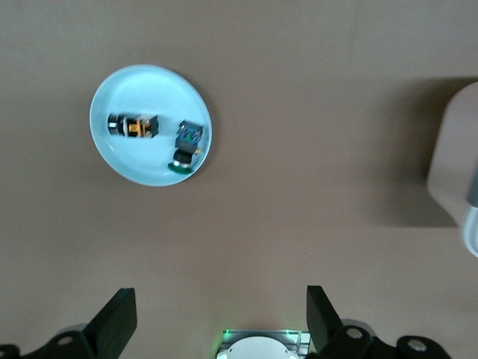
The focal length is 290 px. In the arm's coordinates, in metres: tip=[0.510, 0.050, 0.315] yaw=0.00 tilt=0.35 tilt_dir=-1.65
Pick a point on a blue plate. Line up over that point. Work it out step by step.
Blue plate: pixel (138, 89)
Where the gripper would land: (239, 135)
Gap right in the image ≈ -0.149 m
Gap up in the image ≈ 0.074 m
Image right, in the arm's axes = (cos(yaw), sin(yaw)) = (cos(0.00), sin(0.00)) = (1.000, 0.000)
Image up, in the arm's axes = (-sin(yaw), cos(yaw)) = (0.000, 1.000)
Move = gap right · image right + gap up · image up = -0.149 · (1.000, 0.000) + 0.074 · (0.000, 1.000) = (-0.149, 0.074) m
New position = tip + move = (0.510, 0.050) + (-0.149, 0.074) = (0.361, 0.124) m
Distance to move = √((-0.149)² + 0.074²) = 0.166 m
Lined up already (within 0.02 m)? 0.166 ≥ 0.02, so no
